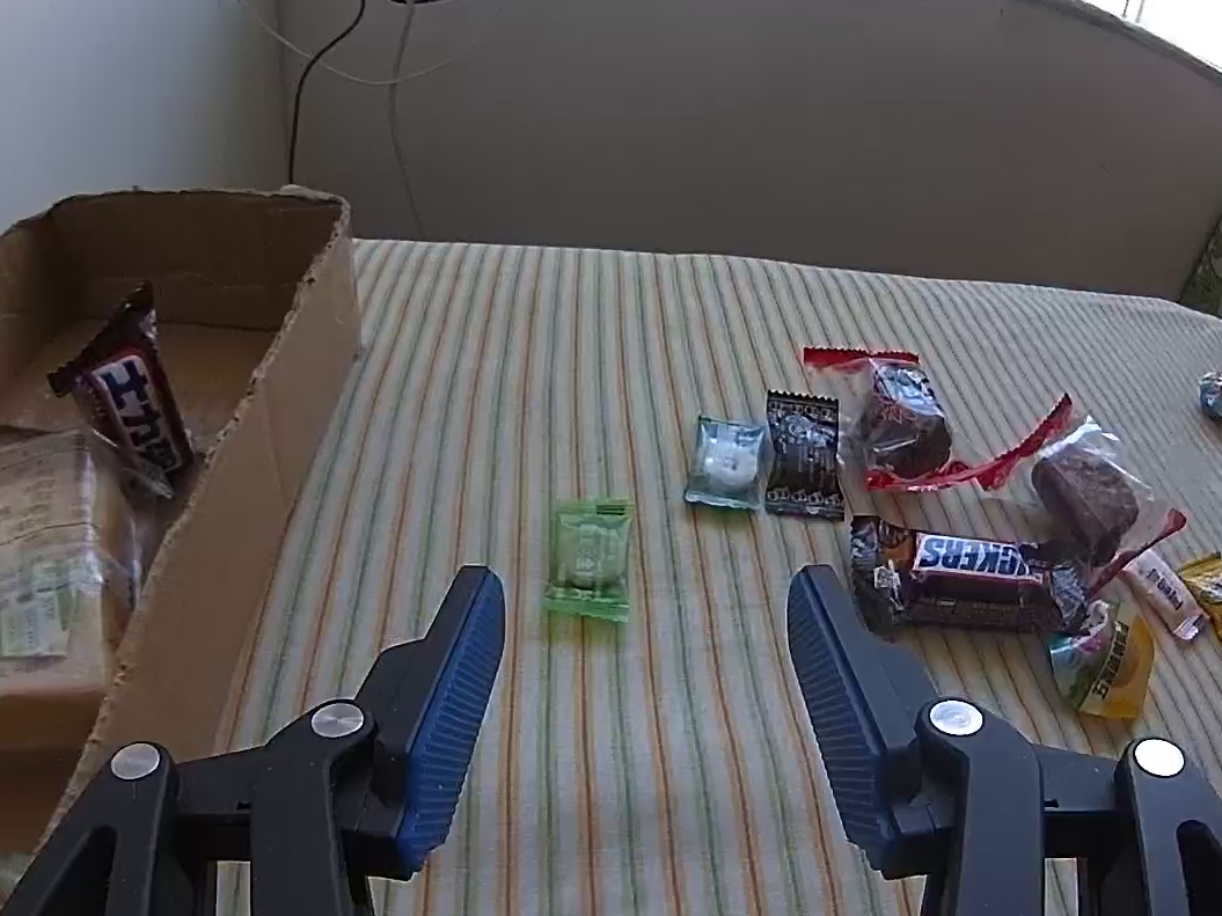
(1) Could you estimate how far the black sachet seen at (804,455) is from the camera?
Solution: ~9.7 in
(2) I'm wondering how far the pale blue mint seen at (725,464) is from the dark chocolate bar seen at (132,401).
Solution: ~7.5 in
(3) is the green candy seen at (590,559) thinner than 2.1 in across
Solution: yes
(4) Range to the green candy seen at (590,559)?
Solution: ~8.1 in
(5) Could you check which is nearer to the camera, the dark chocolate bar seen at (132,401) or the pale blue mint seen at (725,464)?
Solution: the dark chocolate bar
